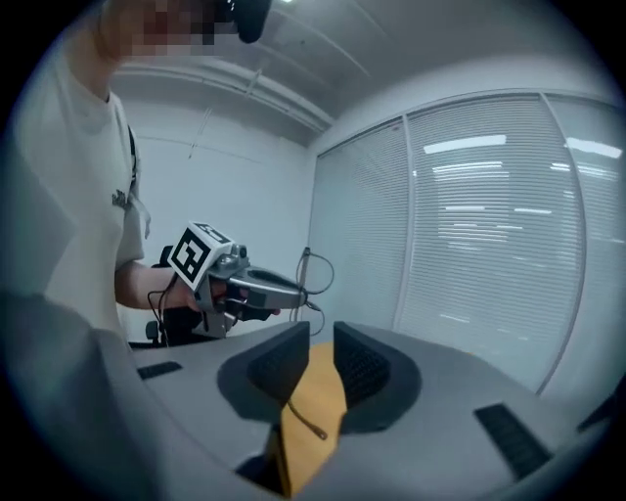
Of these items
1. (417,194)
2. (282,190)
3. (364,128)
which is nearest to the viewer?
(417,194)

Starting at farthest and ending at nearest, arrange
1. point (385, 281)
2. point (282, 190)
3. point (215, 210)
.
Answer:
point (282, 190) → point (215, 210) → point (385, 281)

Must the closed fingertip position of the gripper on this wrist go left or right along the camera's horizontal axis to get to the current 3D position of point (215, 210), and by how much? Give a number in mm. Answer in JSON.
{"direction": "left", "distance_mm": 987}

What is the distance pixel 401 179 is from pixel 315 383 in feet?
4.043

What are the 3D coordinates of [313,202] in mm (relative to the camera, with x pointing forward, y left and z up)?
(1629, 37, 527)

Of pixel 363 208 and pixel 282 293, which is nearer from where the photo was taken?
pixel 282 293

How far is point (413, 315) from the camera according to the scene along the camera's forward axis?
789 mm

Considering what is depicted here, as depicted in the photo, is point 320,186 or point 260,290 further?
point 320,186

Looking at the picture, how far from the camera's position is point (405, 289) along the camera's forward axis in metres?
0.847

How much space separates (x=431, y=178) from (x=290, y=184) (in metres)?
1.458

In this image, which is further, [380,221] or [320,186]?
[320,186]

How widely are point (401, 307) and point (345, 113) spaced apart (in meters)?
1.929

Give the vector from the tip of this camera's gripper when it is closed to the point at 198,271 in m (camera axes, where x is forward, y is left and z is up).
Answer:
(0.037, 0.131, 0.026)

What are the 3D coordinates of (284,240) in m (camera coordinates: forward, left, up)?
(1.673, 0.376, 0.095)

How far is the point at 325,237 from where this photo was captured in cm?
145.5

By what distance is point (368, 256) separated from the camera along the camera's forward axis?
3.538ft

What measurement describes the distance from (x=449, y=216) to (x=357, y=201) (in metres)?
0.692

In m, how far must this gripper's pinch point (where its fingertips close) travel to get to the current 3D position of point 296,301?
0.080

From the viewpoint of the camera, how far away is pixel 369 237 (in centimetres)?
107.8

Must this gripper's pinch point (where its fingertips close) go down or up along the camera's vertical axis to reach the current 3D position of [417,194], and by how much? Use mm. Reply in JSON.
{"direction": "up", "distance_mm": 399}

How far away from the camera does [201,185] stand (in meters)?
1.170

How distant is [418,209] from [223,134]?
1993 millimetres

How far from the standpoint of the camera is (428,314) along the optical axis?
2.338ft

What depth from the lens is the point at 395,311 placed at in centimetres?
88.5

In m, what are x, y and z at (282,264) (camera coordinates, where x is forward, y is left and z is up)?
(1.661, 0.397, -0.187)

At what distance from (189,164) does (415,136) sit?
1979 mm

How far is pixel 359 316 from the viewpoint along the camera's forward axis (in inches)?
43.31
